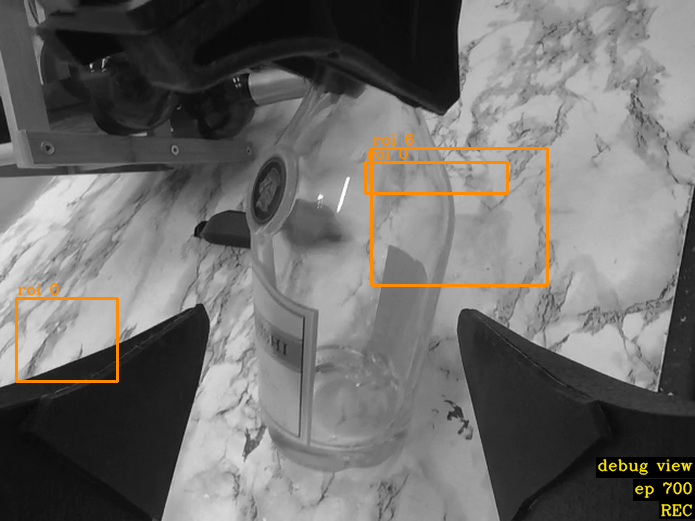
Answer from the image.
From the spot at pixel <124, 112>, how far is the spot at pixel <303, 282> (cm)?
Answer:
20.5 cm.
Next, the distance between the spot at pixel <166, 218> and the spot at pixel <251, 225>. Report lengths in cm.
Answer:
32.1 cm.
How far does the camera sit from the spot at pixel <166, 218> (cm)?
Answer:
44.8 cm.
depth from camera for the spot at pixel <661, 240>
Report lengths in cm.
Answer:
26.5 cm.
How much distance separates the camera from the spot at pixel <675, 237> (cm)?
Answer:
26.3 cm.
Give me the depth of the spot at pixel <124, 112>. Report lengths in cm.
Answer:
28.4 cm.
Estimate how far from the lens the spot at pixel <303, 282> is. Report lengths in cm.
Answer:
17.3 cm.
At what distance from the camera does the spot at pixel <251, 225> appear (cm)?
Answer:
17.0 cm.
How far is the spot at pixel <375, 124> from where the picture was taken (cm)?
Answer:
16.9 cm.
